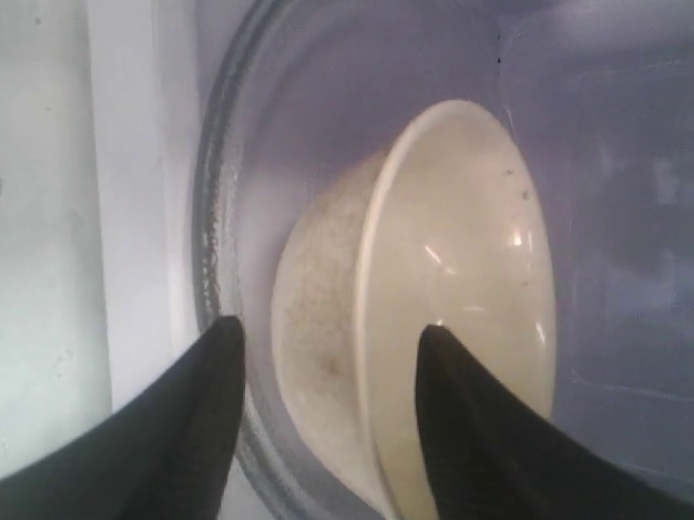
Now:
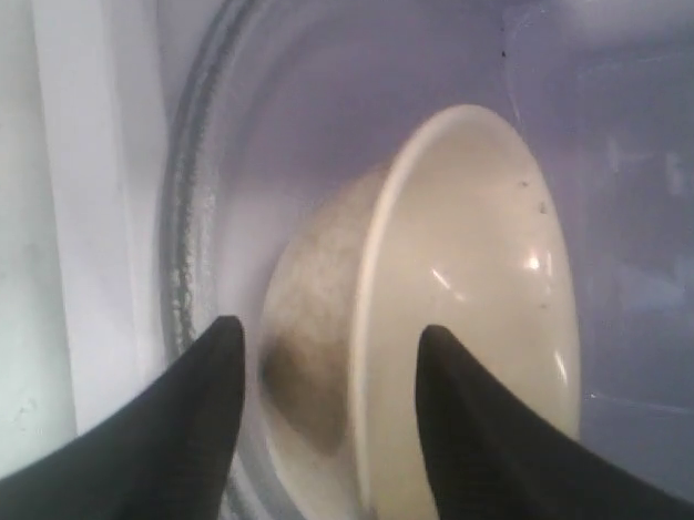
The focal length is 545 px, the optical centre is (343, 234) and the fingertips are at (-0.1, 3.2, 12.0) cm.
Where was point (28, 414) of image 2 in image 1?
[65, 362]
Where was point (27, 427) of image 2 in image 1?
[63, 374]
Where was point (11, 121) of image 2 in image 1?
[59, 102]
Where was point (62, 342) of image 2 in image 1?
[100, 303]
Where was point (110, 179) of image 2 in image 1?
[151, 152]
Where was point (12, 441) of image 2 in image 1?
[51, 385]
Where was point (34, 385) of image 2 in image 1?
[72, 337]
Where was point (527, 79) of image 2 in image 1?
[516, 84]
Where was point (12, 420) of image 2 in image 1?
[50, 366]
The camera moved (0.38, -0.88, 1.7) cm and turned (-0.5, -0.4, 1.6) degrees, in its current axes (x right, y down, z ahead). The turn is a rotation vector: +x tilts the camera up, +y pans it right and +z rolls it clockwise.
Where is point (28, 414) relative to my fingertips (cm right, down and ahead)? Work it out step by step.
Same point in image 1: (65, 362)
Lens distortion: small
Corrected for the turn = (65, 362) rotated by (0.5, 0.4, -1.6) degrees = (74, 364)
Disparity in y = 364 - 414 = -50 px
Pixels from centre = 364 - 234 = 130 px
Depth = (focal length * move down - pixels from centre * move ahead) / disparity = (545 * (-0.88) - 130 * 1.7) / (-50) = (-479.6 - 221) / (-50) = -700.6 / (-50) = 14.0 cm
Right of the camera: about -8.0 cm
Down from the camera: about 4.5 cm
Offset = (right, down, depth) - fingertips = (-8.0, 4.5, 14.0) - (-0.1, 3.2, 12.0) = (-7.9, 1.3, 2.0) cm
If I closed now, would that point be between the fingertips? no
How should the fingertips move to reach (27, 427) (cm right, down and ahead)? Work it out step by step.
Same point in image 1: (63, 374)
Lens distortion: small
Corrected for the turn = (63, 374) rotated by (0.5, 0.4, -1.6) degrees = (72, 376)
Disparity in y = 376 - 427 = -51 px
Pixels from centre = 376 - 234 = 142 px
Depth = (focal length * move down - pixels from centre * move ahead) / disparity = (545 * (-0.88) - 142 * 1.7) / (-51) = (-479.6 - 241.4) / (-51) = -721 / (-51) = 14.1 cm
Right of the camera = (x - centre x) * depth / focal length = (27 - 343) * 14.1 / 545 = -8.2 cm
Down from the camera = (y - centre y) * depth / focal length = (427 - 234) * 14.1 / 545 = 5.0 cm
Offset = (right, down, depth) - fingertips = (-8.2, 5.0, 14.1) - (-0.1, 3.2, 12.0) = (-8.1, 1.8, 2.1) cm
If I closed now, would that point be between the fingertips? no
